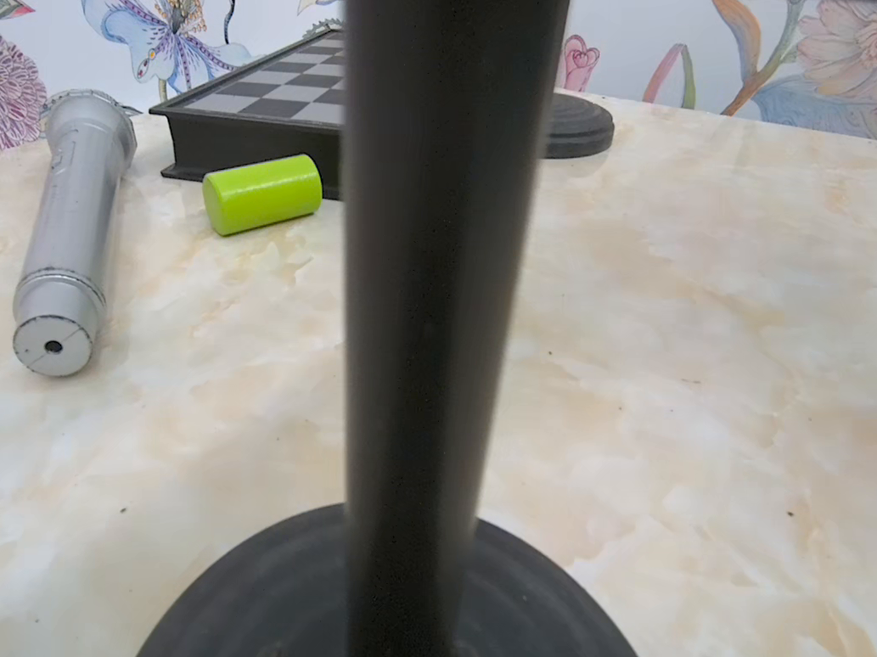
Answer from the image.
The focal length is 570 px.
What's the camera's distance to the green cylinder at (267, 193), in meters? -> 0.304
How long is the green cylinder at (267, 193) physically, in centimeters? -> 6.3
